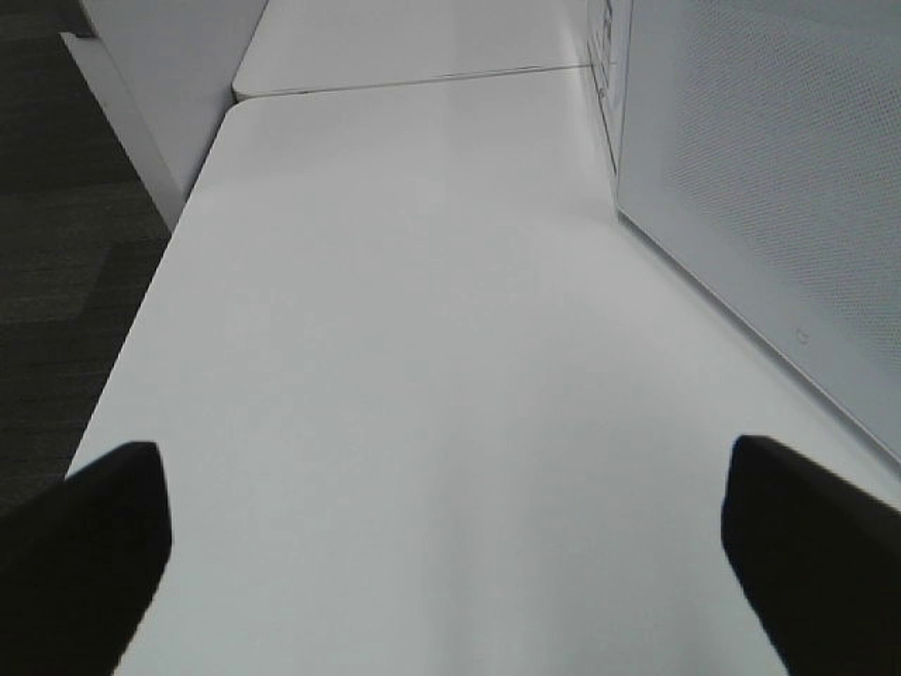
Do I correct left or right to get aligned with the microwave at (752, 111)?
right
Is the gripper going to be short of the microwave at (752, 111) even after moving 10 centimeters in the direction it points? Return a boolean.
True
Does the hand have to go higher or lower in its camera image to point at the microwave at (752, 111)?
up
